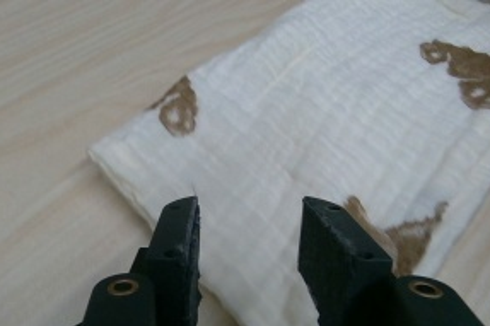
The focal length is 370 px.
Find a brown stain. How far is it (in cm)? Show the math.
Pixel: (176, 103)
Endpoints: (166, 92), (195, 123)
Span in pixels = √((195 − 166)² + (123 − 92)²) = 42 px
Actual span ≈ 2.2 cm
Distance = focal length × actual span / span in pixels = 370 × 2.2 / 42 = 19.4 cm
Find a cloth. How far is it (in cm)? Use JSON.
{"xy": [320, 115], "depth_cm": 20.4}
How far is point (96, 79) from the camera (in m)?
0.204
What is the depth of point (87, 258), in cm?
15.4
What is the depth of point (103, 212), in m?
0.165
